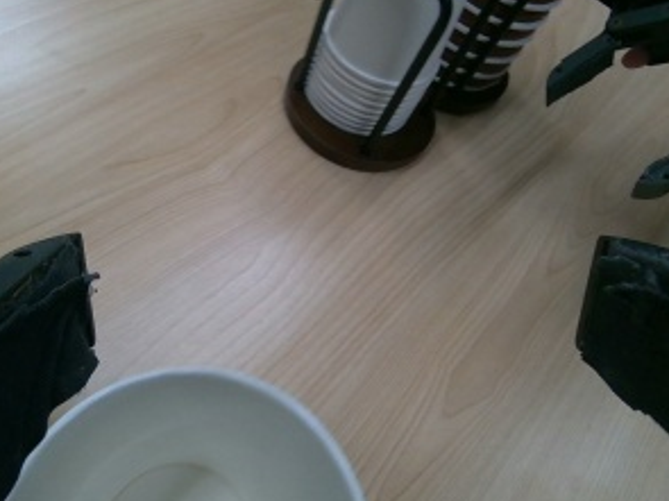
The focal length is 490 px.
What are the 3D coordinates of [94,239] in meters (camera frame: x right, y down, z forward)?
(-0.126, -0.006, 0.246)

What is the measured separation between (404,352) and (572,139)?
25.0 centimetres

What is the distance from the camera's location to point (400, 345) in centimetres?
27.2

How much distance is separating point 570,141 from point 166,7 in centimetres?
32.7

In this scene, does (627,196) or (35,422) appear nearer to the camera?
(35,422)

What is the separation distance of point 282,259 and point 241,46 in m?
0.174

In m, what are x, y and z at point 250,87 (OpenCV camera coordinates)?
(-0.058, -0.112, 0.333)

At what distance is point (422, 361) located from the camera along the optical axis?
0.272 meters

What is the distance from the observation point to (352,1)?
267 mm

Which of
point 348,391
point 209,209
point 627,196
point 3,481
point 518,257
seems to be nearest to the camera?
point 3,481

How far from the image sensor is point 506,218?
1.126 feet

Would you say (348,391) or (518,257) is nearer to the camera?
(348,391)

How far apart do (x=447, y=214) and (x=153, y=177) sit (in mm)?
187

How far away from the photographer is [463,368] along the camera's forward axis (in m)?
0.277

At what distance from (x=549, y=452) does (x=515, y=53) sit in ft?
0.854

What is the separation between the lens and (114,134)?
0.920 feet

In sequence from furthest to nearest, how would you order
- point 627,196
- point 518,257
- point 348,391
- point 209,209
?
point 627,196 → point 518,257 → point 209,209 → point 348,391

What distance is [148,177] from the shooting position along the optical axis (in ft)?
0.897

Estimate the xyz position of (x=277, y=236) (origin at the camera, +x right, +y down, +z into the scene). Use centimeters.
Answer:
(-3.3, -0.8, 28.1)

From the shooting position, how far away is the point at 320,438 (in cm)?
12.7

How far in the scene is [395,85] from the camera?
0.288m

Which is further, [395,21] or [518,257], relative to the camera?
[518,257]

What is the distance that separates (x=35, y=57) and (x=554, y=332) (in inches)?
14.26
